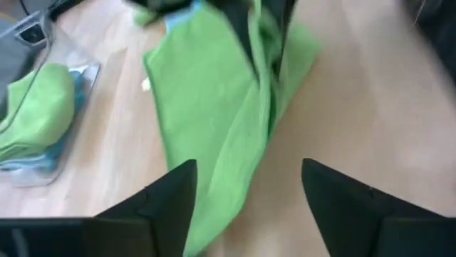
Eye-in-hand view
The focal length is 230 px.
- Looking at this frame, how far are the fingertips from the green cloth at (35, 123) (cm)?
= 36.9
